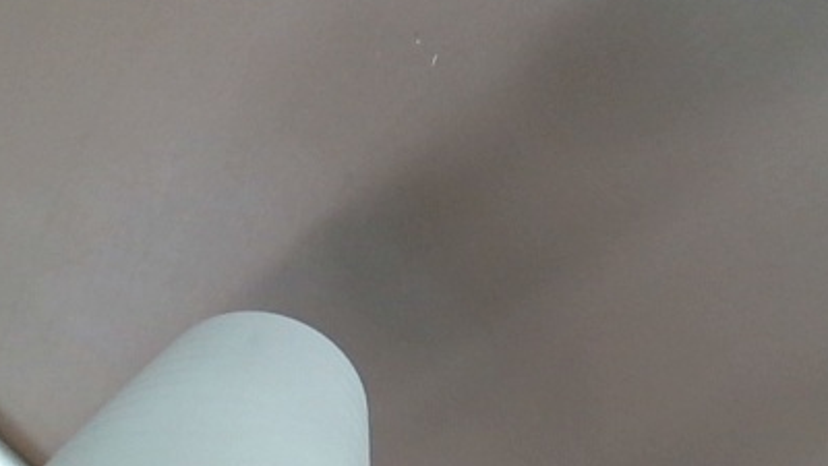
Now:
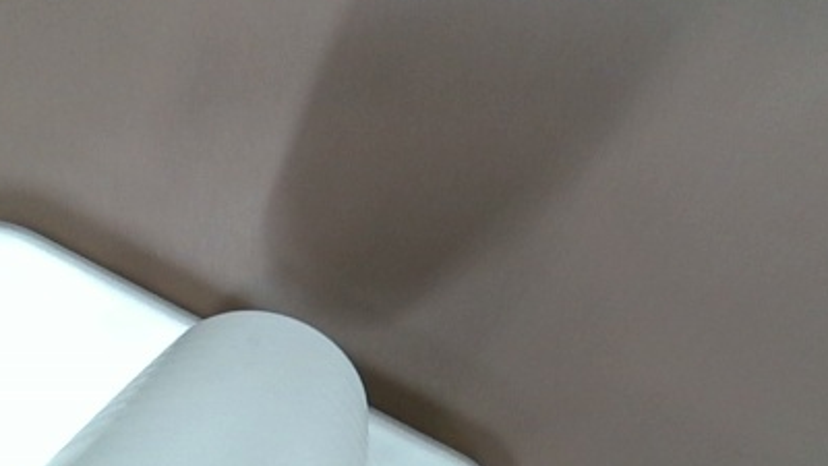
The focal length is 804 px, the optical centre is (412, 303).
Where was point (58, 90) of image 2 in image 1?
out of view
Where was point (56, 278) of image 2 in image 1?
out of view
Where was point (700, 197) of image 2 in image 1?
out of view
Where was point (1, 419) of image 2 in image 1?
out of view
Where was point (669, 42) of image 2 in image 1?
hidden
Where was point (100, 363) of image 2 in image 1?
out of view
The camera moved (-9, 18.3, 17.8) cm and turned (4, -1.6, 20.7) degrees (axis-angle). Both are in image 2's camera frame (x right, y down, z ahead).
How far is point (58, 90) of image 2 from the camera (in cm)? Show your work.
In image 1: out of view, so can't triangulate
Depth by eye ≈ 23.9 cm
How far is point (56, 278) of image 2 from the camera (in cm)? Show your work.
In image 1: out of view, so can't triangulate
Depth by eye ≈ 26.0 cm
